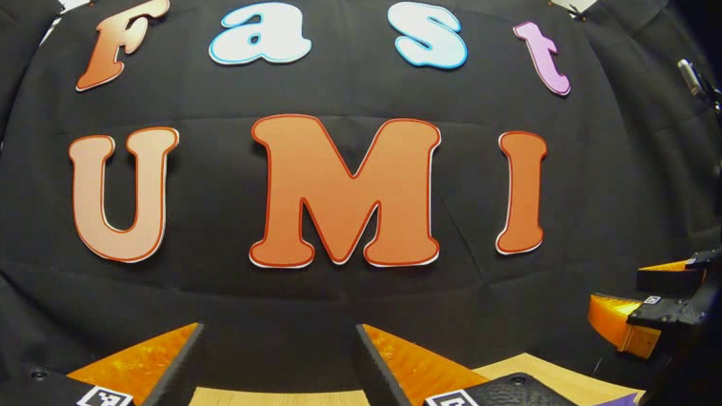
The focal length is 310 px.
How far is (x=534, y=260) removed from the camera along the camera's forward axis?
2.377ft

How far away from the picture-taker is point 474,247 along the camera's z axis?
0.681m

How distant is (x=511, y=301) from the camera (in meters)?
0.708

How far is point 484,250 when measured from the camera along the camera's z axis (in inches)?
27.01

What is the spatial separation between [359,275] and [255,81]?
55.0 cm

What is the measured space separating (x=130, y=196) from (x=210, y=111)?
296 mm

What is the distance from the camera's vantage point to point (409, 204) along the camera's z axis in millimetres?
640

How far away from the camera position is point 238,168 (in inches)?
23.09

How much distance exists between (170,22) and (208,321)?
96.6 cm

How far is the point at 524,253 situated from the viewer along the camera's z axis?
27.96 inches

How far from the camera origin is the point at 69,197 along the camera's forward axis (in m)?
0.510

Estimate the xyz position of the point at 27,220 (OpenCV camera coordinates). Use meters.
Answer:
(-0.912, 0.074, 0.460)

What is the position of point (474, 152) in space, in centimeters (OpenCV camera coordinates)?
(27.7, -12.8, 68.6)

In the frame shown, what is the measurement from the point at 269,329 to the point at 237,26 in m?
0.884

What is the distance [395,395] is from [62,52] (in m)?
1.354

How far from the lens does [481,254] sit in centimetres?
68.5

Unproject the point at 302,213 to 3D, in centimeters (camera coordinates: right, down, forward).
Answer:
(-11.6, 2.5, 59.6)

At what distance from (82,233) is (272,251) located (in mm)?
496
